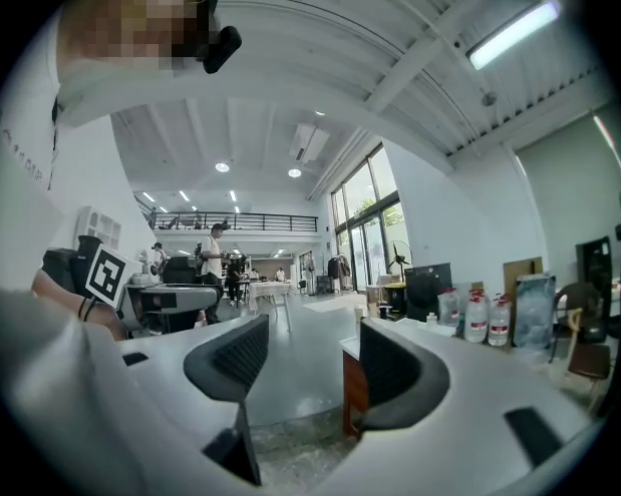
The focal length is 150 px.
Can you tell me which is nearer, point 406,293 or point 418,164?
point 406,293

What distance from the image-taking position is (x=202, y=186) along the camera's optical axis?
19.692 ft

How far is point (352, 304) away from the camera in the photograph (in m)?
3.652

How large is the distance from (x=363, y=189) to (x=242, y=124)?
479.8 cm

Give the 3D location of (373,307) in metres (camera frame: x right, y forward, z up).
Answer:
(0.403, 0.897, -0.380)

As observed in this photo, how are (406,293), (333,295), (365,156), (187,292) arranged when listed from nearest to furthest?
(187,292)
(406,293)
(365,156)
(333,295)

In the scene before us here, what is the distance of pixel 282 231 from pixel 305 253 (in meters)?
1.712

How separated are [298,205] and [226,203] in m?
3.886

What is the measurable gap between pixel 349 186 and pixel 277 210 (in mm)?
3412

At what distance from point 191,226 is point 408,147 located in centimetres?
780.1

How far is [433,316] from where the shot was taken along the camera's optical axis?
74.1 centimetres

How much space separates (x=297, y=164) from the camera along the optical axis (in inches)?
240.77

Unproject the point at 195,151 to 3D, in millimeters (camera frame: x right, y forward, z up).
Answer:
(-4923, 4892, 4077)

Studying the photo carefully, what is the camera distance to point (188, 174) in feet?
18.743

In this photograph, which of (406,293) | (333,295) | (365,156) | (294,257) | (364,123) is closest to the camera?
(364,123)

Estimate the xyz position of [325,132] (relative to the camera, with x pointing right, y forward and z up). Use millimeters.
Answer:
(455, 3987, 3548)

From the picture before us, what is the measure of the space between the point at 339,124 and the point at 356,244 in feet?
13.605

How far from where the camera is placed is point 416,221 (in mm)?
2644

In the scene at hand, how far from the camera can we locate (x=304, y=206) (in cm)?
724.2

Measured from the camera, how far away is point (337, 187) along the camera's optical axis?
20.028 ft

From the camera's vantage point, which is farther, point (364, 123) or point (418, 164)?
point (418, 164)

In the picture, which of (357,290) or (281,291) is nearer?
(281,291)

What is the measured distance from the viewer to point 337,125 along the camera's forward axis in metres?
4.242
